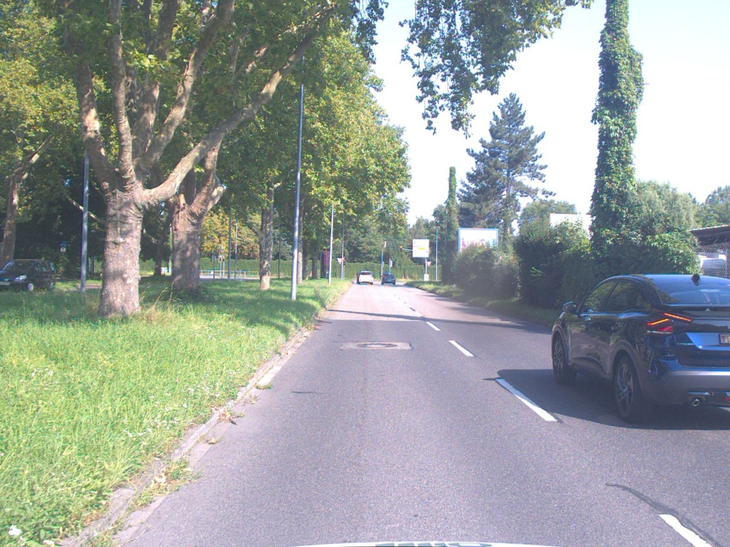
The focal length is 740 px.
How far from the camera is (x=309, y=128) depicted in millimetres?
31964

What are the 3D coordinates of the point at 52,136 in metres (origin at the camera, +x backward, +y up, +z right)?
(-40.00, 7.01, -16.68)

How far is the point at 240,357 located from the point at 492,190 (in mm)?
65595

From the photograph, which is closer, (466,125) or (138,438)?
(138,438)

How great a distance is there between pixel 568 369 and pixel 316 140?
24.4 metres

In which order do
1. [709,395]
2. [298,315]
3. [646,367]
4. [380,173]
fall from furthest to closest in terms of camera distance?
[380,173], [298,315], [646,367], [709,395]

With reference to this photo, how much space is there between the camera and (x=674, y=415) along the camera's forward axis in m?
6.89

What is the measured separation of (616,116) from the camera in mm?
18834

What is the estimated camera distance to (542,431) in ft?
23.4

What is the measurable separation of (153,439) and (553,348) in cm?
1080

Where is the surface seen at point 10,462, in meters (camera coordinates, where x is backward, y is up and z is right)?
(-4.45, -1.07, -2.10)

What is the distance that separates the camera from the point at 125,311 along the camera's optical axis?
527 inches

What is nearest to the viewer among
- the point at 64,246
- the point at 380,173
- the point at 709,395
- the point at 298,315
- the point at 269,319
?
the point at 709,395

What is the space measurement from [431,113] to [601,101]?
5.74 meters

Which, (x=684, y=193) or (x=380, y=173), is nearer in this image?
(x=380, y=173)

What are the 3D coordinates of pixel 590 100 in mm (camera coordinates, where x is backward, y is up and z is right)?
(-19293, 4392, 5982)

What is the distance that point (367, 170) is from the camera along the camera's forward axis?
3648 cm

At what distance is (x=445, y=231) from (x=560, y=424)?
214ft

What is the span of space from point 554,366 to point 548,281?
13.6 meters

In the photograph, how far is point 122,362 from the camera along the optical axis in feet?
26.0

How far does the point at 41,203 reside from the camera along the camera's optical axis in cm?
5821

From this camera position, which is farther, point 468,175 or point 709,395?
point 468,175

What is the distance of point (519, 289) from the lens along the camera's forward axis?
2937 centimetres
